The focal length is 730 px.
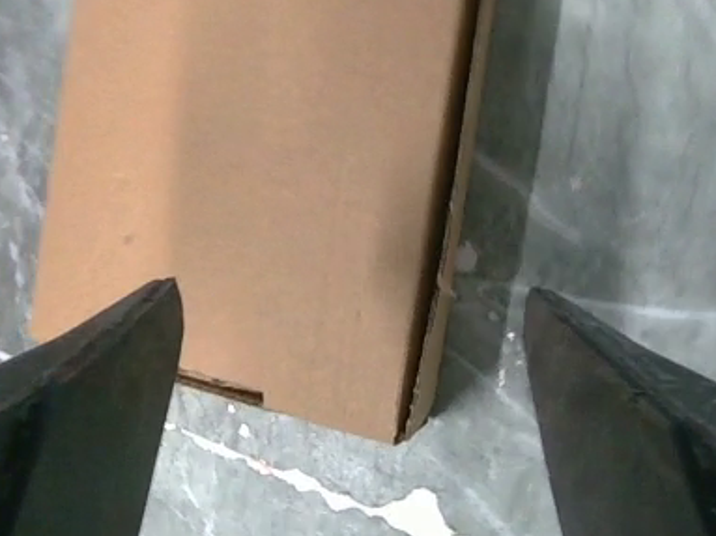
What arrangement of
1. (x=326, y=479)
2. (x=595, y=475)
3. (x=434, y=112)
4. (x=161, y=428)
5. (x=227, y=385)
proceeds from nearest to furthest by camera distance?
(x=595, y=475) → (x=161, y=428) → (x=434, y=112) → (x=227, y=385) → (x=326, y=479)

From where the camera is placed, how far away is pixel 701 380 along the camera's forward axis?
98 mm

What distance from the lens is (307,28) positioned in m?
0.198

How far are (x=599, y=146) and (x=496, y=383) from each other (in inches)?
2.90

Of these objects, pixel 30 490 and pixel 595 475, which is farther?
pixel 595 475

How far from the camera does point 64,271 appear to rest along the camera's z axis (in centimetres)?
23.8

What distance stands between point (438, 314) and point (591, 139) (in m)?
0.065

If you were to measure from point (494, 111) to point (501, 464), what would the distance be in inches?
4.04

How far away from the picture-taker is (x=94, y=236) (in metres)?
0.232

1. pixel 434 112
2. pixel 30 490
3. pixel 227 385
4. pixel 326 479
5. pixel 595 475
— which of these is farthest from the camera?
pixel 326 479

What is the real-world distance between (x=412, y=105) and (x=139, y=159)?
8.9cm

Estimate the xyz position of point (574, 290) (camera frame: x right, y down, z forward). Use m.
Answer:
(0.061, 0.006, 0.205)

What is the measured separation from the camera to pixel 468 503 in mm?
220

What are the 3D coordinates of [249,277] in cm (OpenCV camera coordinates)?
(-3.1, 0.2, 20.8)

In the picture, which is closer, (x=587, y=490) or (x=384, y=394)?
(x=587, y=490)

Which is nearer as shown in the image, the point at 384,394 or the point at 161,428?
the point at 161,428

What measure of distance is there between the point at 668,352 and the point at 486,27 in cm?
10.2

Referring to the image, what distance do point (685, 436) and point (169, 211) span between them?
0.560 ft

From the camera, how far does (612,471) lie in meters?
0.100

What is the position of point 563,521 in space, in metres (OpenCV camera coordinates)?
(0.034, 0.042, 0.125)

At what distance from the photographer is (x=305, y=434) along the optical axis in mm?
241

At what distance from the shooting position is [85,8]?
0.751 feet

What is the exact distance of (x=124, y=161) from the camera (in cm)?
22.6
